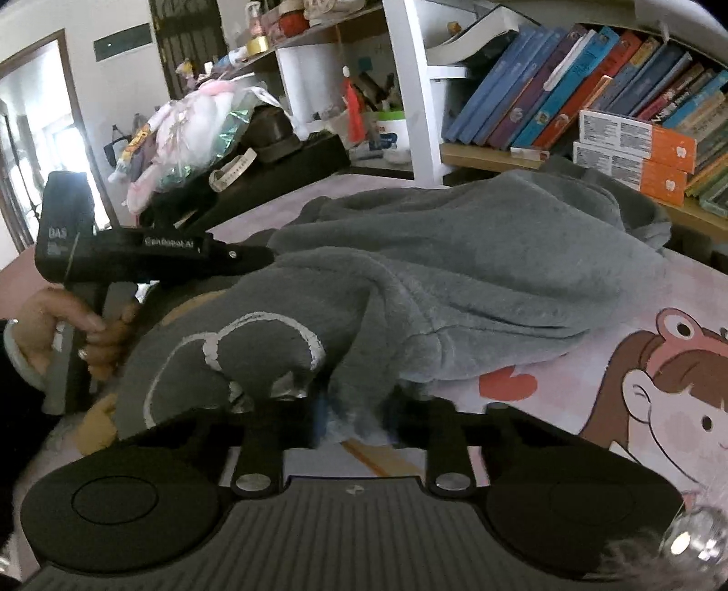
Please tell me whether point x=532, y=94 or point x=591, y=193 is farther from the camera.
Answer:
point x=532, y=94
Please compute the straight-line distance between point x=225, y=103 and point x=279, y=43. [cm] Just the number.
Answer:
23.8
Give an estimate of the distance between point x=268, y=52 and point x=360, y=569. [cm] Just the number.
Answer:
89.0
Can you estimate how far point x=591, y=193 is from point x=532, y=94? [cm] Just the number.
Answer:
25.7
Depth ordering question: point x=225, y=103 in front of point x=268, y=52 relative to the camera?
Answer:
yes
